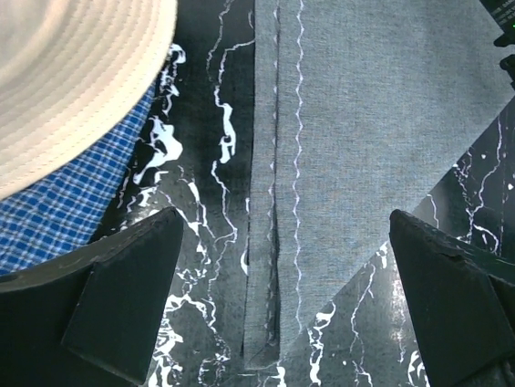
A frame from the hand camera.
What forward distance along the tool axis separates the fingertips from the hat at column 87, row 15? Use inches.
3.0 inches

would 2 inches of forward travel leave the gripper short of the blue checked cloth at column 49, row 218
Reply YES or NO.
NO

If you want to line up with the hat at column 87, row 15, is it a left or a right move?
Left

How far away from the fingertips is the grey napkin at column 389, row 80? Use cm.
24.8 centimeters

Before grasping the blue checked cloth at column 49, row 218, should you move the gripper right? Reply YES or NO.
NO

